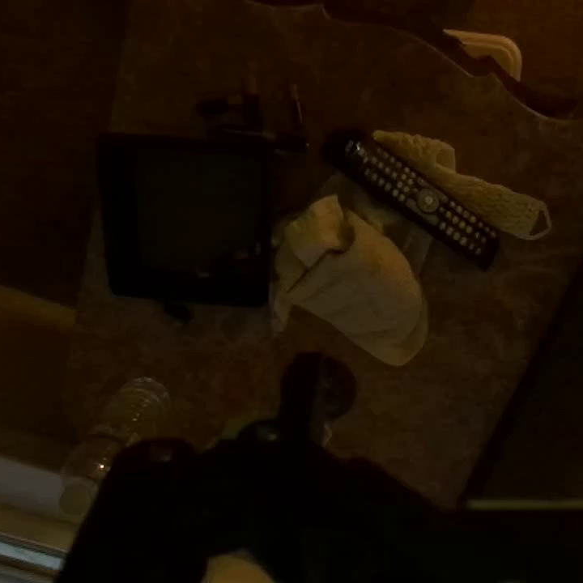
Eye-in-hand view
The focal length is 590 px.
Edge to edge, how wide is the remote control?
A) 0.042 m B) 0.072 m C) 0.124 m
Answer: A
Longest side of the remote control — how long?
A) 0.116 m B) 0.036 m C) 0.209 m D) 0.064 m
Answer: C
